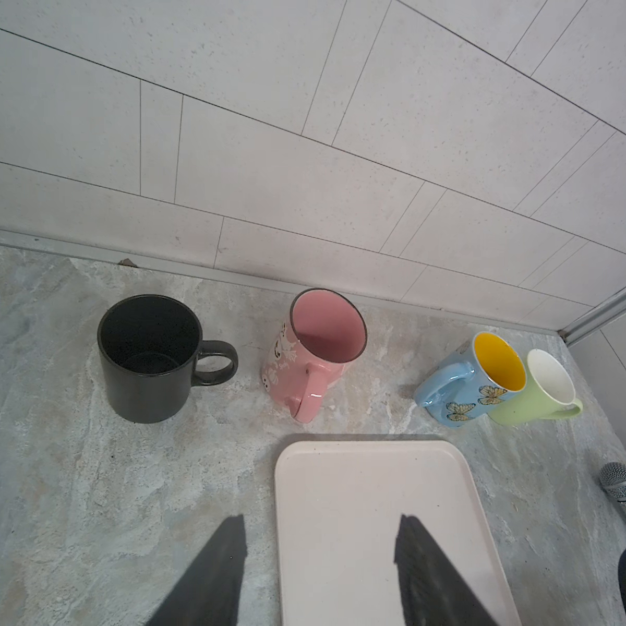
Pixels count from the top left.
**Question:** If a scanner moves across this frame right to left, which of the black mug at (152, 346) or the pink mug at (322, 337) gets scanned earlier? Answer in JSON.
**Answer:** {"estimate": "the pink mug"}

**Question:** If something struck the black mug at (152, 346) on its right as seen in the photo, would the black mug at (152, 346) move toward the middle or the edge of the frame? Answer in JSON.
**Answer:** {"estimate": "the edge"}

